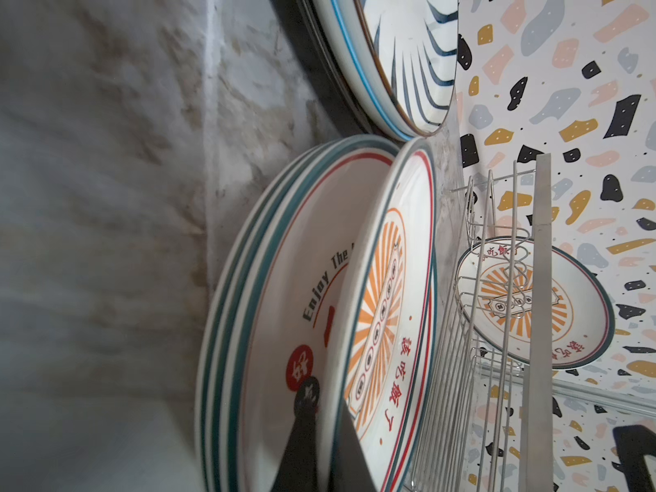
is the spot at x=577, y=350 closer than 50cm to the camera
Answer yes or no. -> yes
is the spot at x=526, y=269 closer than 52cm to the camera
Answer yes or no. -> yes
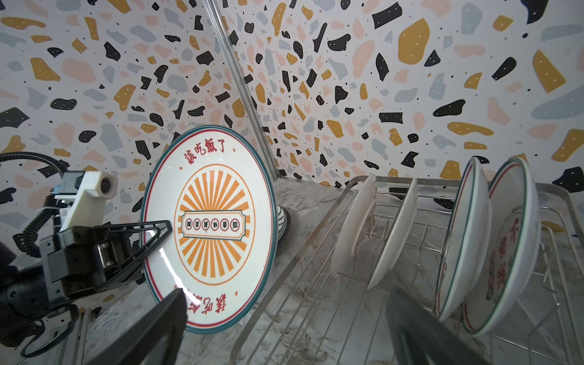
is the spot at x=161, y=277 closer than 10cm to the camera
Answer yes or no. -> no
is the spot at x=320, y=209 closer than 30cm to the camera
Answer yes or no. -> no
